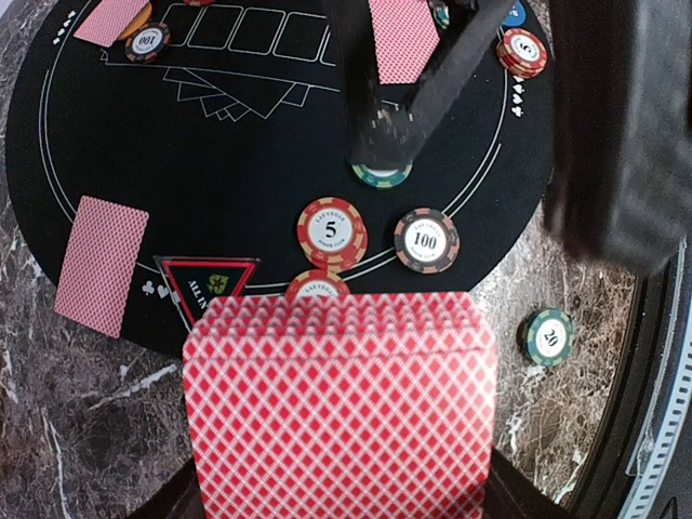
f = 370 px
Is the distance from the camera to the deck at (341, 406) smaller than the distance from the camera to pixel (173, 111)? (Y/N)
Y
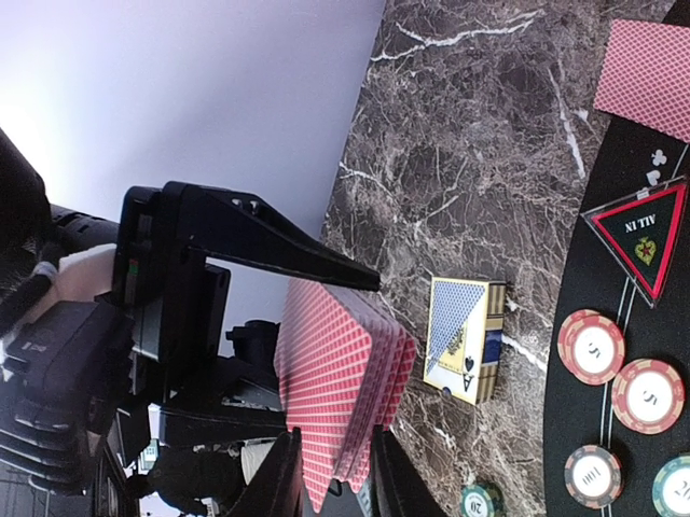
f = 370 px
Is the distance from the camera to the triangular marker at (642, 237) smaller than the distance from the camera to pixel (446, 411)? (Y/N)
Y
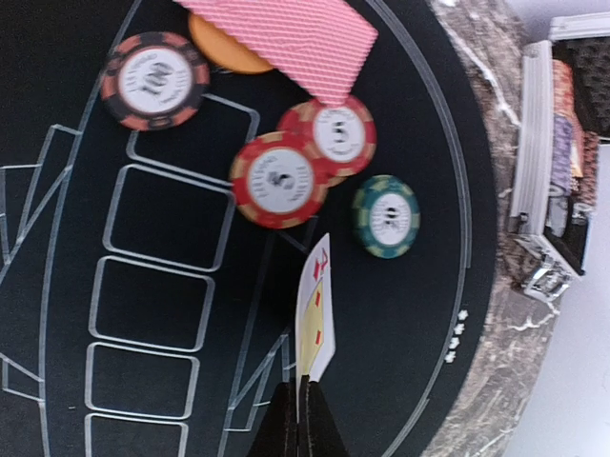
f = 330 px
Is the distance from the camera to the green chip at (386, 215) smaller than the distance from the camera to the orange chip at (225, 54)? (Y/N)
N
